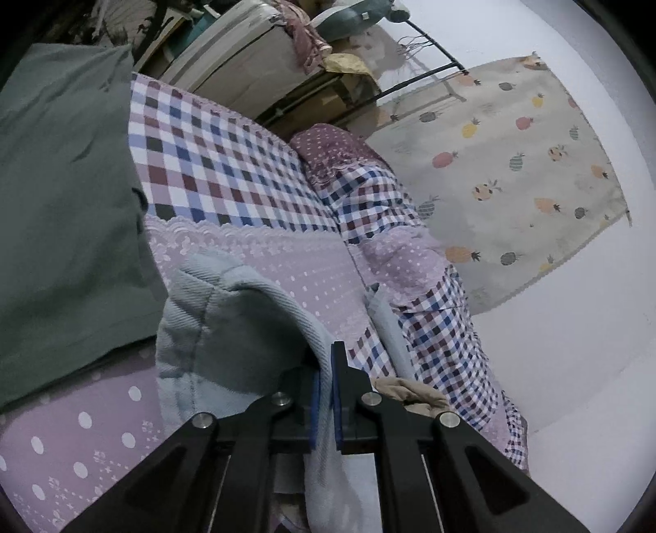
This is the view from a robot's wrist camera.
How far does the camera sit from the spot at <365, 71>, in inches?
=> Maybe 31.4 in.
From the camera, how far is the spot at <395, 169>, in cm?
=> Depth: 113.5 cm.
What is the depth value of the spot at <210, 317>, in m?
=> The camera is 0.095 m from the spot at <210, 317>.
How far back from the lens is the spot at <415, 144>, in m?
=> Maybe 1.072 m.
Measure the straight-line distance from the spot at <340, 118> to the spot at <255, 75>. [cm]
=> That's roughly 51.9 cm.
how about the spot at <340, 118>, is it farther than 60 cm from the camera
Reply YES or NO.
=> YES
